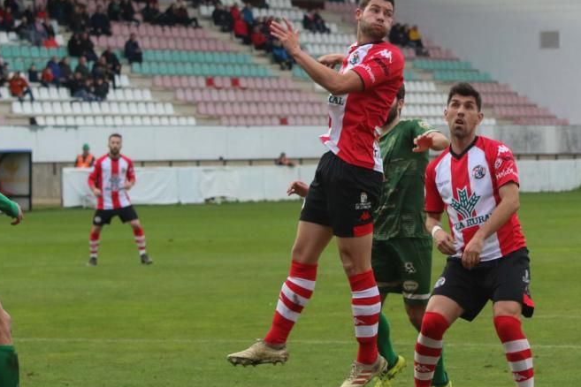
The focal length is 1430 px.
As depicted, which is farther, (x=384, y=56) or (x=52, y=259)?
(x=52, y=259)

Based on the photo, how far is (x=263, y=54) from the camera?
179 ft

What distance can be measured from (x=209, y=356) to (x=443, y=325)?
13.1 feet

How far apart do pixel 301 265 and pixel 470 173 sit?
1257 mm

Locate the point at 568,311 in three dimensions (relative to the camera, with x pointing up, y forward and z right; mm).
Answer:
(-1260, 15271, 2964)

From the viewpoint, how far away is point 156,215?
118 feet

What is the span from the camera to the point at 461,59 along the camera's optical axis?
2421 inches

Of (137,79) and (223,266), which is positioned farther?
(137,79)

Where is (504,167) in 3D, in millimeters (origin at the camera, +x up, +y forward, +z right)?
(158, 8663, 1296)

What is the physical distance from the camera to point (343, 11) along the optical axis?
61614 millimetres

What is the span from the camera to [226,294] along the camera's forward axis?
17.7m

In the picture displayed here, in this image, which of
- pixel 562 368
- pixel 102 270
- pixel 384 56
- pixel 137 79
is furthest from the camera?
pixel 137 79

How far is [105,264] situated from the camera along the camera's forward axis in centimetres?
2284

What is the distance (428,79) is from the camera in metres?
58.3

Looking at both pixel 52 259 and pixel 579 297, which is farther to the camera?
pixel 52 259

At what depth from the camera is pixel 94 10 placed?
51429 mm

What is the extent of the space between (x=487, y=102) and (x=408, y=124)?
47.7 metres

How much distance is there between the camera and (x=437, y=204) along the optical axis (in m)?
9.00

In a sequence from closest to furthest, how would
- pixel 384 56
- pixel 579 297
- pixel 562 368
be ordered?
pixel 384 56 < pixel 562 368 < pixel 579 297

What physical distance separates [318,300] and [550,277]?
382 cm

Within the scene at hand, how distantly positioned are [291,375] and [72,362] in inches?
78.9

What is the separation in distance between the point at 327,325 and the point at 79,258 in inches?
399

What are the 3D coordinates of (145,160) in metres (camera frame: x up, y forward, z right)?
(0.99, 42.80, -4.32)
